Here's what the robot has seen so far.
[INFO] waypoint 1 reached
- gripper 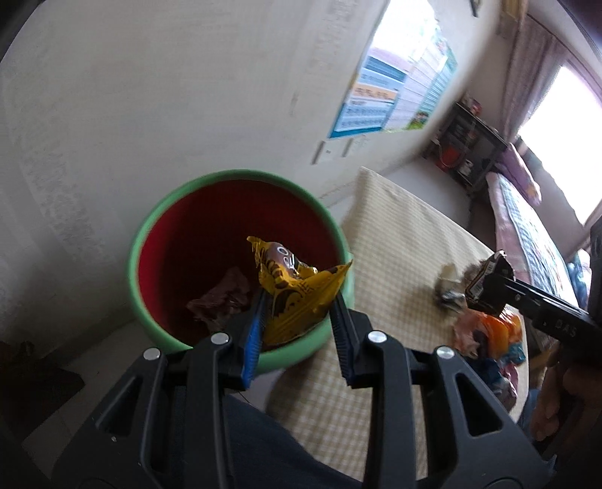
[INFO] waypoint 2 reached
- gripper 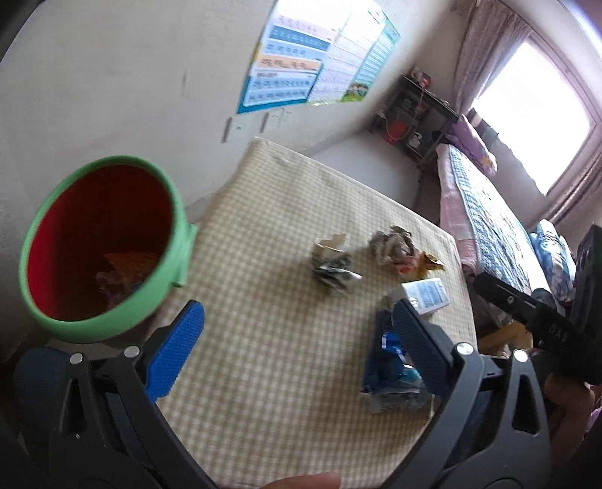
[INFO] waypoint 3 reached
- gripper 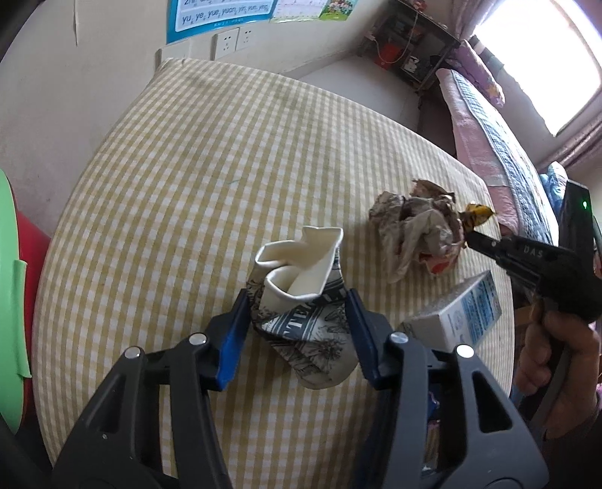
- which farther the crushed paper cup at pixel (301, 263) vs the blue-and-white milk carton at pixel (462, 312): The blue-and-white milk carton
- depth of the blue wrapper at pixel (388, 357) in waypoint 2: 0.216 meters
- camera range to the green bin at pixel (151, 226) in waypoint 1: 0.230 meters
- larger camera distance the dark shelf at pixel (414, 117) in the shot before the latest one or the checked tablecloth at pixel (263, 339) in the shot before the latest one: The dark shelf
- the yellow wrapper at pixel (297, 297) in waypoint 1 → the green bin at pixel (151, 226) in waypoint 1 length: 0.214 meters
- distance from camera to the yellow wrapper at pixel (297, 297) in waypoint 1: 0.110 meters
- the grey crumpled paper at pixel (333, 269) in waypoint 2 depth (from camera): 0.280 meters
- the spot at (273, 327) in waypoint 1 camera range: 0.109 meters
